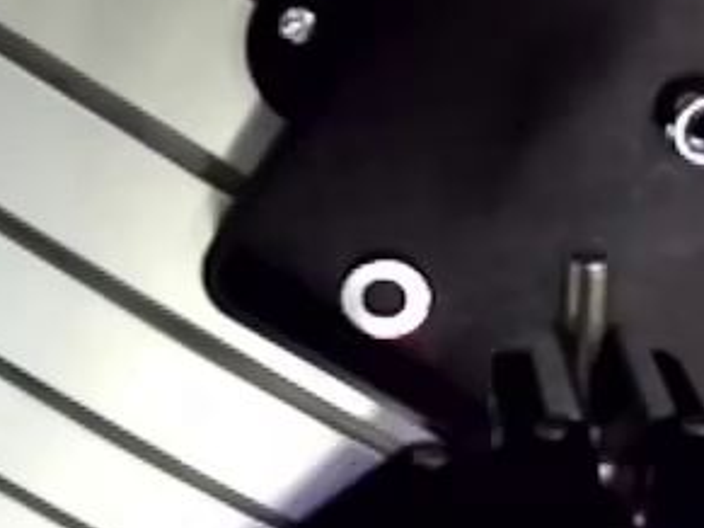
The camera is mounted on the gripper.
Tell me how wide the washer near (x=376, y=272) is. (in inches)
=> Approximately 1.0 in.
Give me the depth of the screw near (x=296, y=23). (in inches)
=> Roughly 8.5 in from the viewpoint.
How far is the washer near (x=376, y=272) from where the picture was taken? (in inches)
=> Maybe 9.9 in.
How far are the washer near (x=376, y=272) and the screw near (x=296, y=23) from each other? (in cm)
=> Somewhere around 7.1 cm.
